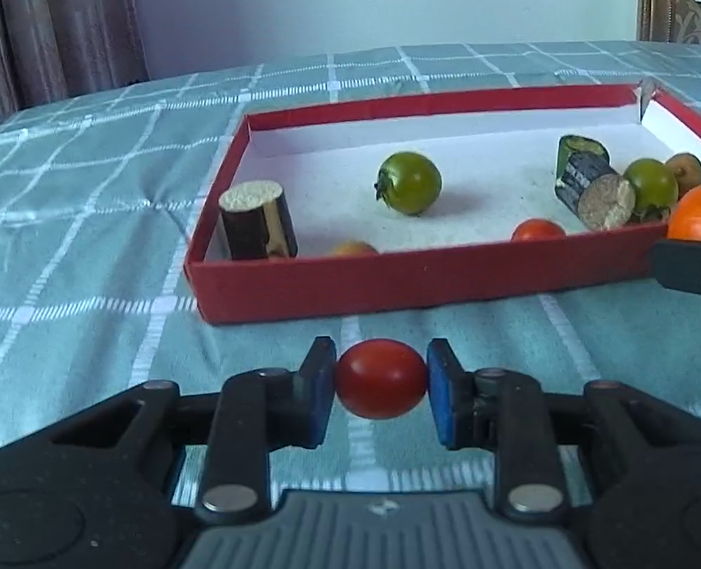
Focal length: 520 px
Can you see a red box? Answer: yep
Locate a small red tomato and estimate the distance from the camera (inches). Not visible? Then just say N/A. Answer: (379,378), 5.6 inches
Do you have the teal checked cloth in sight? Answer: yep
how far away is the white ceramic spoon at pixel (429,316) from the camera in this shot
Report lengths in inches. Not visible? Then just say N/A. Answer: N/A
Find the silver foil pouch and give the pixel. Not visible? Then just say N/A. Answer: N/A
